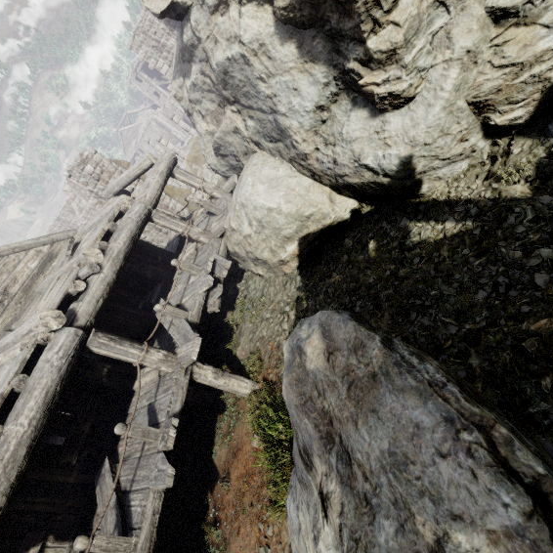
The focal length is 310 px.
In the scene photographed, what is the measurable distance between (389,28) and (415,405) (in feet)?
16.7

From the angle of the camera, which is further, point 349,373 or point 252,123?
point 252,123

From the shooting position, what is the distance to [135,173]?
10.5m

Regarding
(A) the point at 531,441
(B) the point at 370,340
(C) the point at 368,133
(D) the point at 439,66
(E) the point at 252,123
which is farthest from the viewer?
(E) the point at 252,123

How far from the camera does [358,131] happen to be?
19.1 ft

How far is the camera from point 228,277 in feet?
37.7

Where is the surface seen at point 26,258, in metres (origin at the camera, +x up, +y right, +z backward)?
(0.50, -6.61, -8.41)

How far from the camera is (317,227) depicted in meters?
7.48

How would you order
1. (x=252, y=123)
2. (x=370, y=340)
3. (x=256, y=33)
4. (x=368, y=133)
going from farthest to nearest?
(x=252, y=123) → (x=256, y=33) → (x=368, y=133) → (x=370, y=340)

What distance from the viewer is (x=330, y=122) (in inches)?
248

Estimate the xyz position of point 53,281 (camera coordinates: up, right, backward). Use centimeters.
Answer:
(-11, -525, -747)

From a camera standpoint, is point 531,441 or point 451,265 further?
point 451,265

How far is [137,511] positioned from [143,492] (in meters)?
0.25

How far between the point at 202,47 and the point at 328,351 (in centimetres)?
860

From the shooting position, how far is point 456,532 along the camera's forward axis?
1.65 metres

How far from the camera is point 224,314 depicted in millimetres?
10985

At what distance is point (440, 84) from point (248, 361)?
7131 mm

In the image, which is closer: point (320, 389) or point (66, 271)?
point (320, 389)

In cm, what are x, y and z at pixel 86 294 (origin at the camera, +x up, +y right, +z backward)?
(-37, -400, -669)

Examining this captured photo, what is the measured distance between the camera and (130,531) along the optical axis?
205 inches

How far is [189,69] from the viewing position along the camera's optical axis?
31.8ft

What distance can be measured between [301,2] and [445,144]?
3280mm

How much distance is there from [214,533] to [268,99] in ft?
32.0
